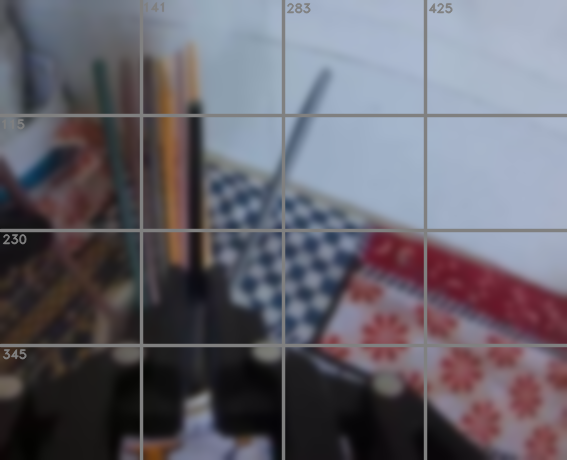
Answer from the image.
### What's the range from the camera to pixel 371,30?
0.194m

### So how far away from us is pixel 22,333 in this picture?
0.276m

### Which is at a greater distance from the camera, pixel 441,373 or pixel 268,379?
pixel 441,373

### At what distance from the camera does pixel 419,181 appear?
0.262m

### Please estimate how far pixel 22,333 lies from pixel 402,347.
0.322m

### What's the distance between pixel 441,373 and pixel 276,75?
0.258m

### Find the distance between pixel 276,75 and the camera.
0.250m

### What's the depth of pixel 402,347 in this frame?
0.289m

